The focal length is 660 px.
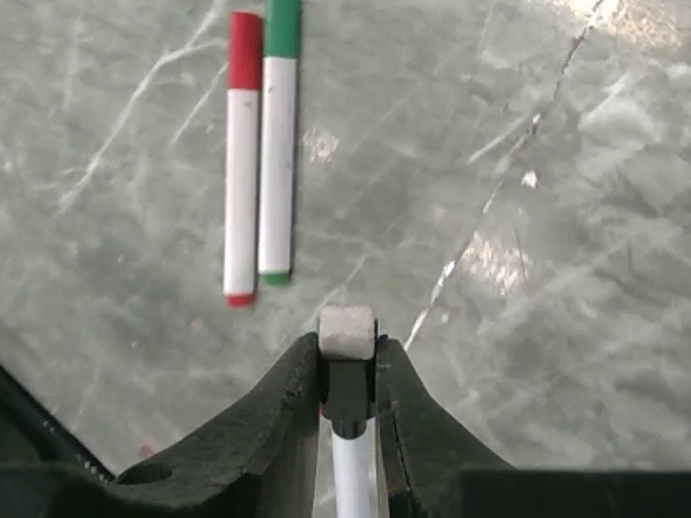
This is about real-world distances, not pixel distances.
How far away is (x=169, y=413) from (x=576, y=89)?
0.247 meters

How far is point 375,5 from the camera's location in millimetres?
244

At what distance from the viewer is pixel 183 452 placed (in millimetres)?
84

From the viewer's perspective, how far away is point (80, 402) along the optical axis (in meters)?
0.370

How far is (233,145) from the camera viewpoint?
0.900ft

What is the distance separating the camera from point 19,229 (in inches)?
14.60

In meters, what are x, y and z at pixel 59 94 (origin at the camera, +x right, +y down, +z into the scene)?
(-0.144, -0.083, 0.336)

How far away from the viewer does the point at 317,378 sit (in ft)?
0.422

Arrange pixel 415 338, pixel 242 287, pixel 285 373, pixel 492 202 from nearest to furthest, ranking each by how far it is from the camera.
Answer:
1. pixel 285 373
2. pixel 492 202
3. pixel 415 338
4. pixel 242 287

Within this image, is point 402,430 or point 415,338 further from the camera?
point 415,338

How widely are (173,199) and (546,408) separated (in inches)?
7.45

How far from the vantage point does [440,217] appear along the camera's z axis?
0.802 ft

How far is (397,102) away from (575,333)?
10.6 centimetres

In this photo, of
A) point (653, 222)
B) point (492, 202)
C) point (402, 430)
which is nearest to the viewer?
point (402, 430)

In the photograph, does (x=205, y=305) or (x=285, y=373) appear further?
(x=205, y=305)

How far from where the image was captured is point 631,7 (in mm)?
202

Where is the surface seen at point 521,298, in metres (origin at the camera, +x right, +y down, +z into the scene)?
(0.064, 0.014, 0.234)

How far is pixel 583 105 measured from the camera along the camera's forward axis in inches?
8.39

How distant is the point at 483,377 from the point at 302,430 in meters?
0.156

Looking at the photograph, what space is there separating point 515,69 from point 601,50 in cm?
2.9

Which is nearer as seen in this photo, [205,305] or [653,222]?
[653,222]

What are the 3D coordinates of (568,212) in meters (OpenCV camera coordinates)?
(0.076, -0.016, 0.221)
